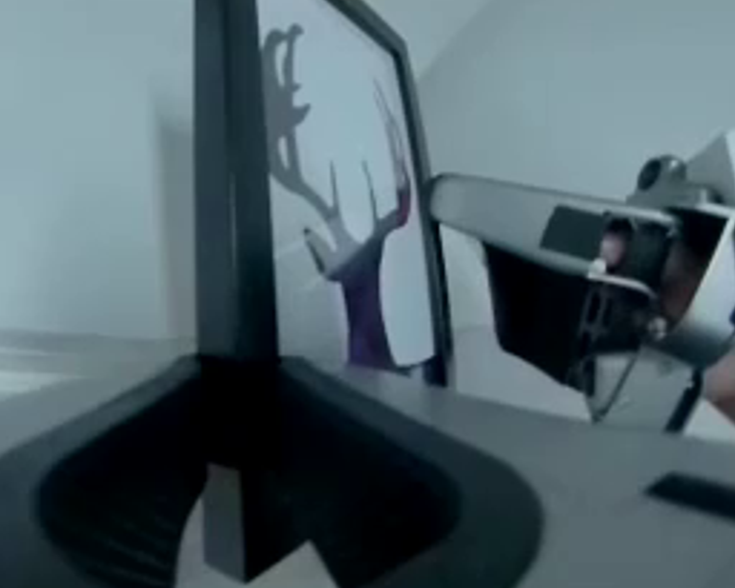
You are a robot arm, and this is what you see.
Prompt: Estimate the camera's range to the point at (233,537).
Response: Its depth is about 11.4 centimetres.

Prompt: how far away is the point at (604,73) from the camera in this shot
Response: Looks like 55.2 centimetres.

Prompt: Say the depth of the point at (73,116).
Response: Around 19.7 centimetres.

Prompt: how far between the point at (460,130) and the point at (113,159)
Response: Around 53.1 centimetres.

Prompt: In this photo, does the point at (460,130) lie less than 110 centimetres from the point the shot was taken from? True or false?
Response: True

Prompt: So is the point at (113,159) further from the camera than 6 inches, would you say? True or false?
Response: True

